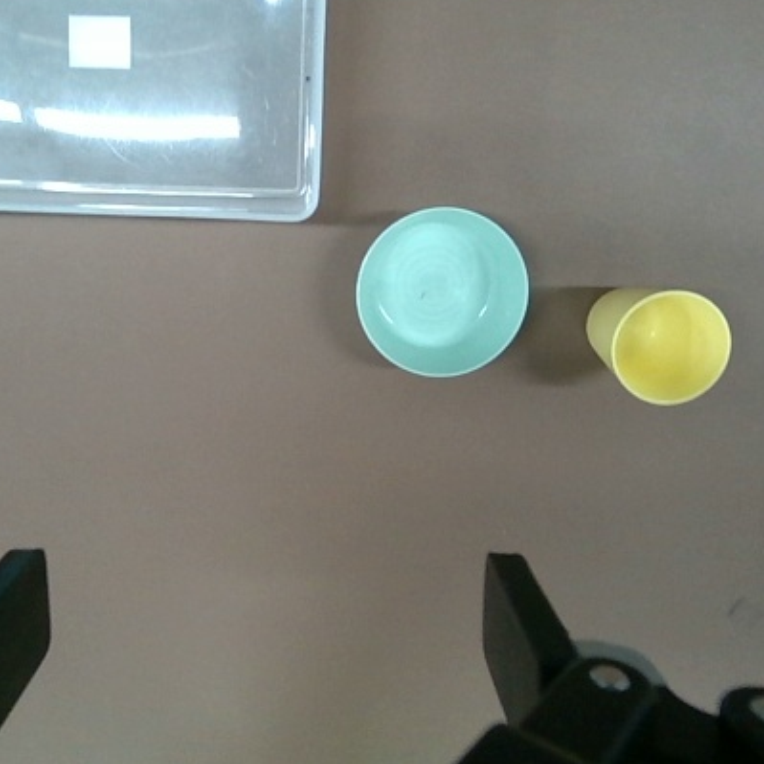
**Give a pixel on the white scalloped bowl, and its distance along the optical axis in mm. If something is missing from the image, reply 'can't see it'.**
can't see it

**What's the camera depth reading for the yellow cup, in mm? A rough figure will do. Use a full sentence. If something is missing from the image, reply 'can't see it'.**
The image puts the yellow cup at a depth of 530 mm.

